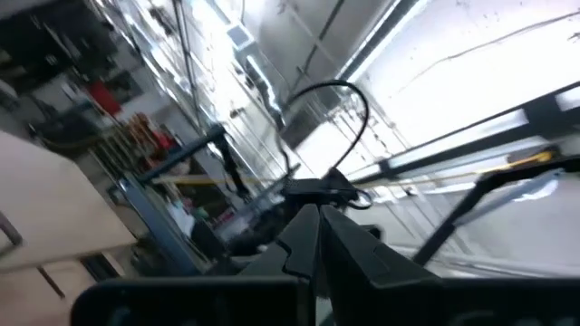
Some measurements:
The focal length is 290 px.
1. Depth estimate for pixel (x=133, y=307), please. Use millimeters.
approximately 35 millimeters
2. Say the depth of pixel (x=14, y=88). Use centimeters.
approximately 302.4 centimeters
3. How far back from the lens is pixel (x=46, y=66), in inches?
approximately 126.2 inches
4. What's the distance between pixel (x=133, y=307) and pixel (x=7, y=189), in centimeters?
approximately 35.6 centimeters
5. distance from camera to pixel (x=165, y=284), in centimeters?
approximately 3.4 centimeters
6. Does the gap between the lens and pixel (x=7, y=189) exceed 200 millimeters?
yes
